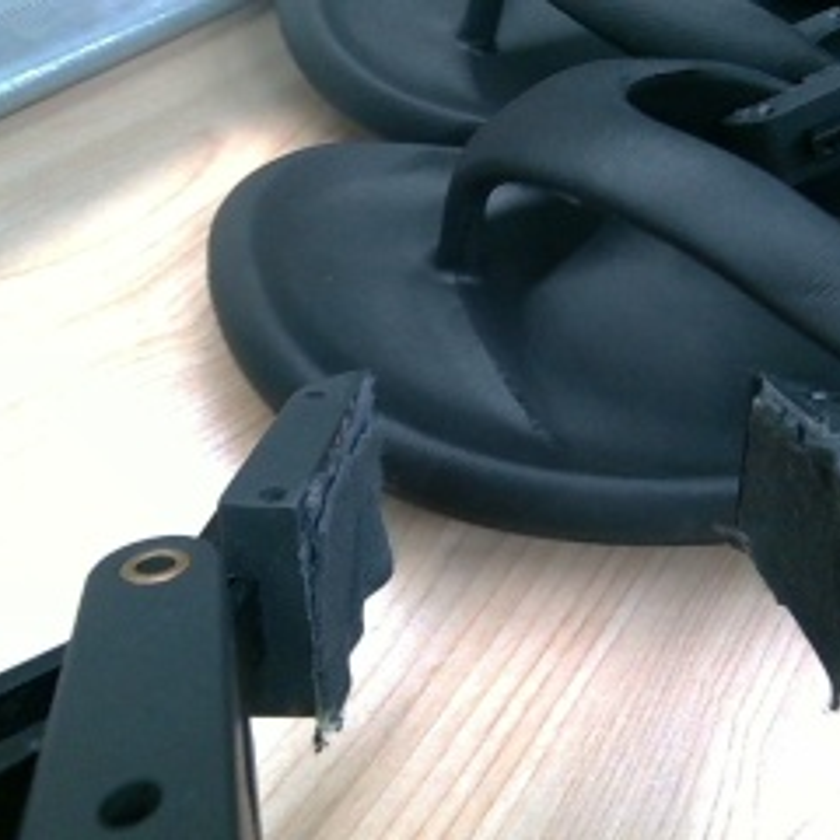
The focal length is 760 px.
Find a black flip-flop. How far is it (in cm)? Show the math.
Location: (565, 278)
Endpoints: (705, 68), (705, 540)
Size in the image = 540 - 68 = 472 px
True size ≈ 11.7 cm
Depth = focal length × true size / size in the image = 760 × 11.7 / 472 = 18.8 cm
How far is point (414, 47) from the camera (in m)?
0.24
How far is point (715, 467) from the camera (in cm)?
17.0
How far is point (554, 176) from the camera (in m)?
0.16
